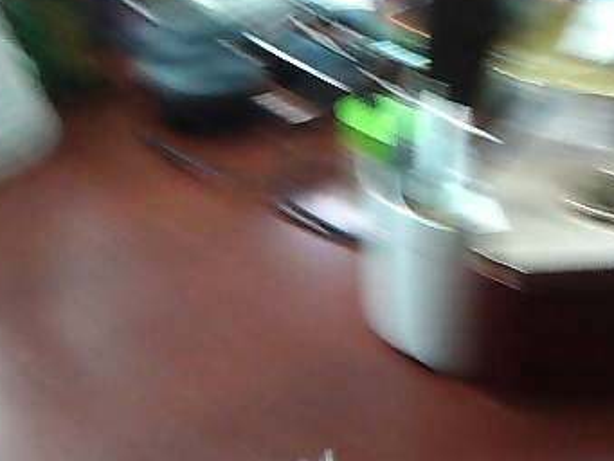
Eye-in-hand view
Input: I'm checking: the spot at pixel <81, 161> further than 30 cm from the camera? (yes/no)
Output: yes
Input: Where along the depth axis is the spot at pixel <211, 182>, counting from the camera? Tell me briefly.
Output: 63.8 cm or so.
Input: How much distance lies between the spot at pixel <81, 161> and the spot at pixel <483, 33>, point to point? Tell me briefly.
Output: Just about 34.6 cm.
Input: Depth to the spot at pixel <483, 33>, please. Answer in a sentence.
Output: It's roughly 66.2 cm from the lens.
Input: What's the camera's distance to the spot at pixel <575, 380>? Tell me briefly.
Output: Approximately 42.5 cm.
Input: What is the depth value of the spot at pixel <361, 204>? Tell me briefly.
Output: Roughly 60.3 cm from the viewpoint.
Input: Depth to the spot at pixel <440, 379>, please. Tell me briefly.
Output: Somewhere near 45.6 cm.
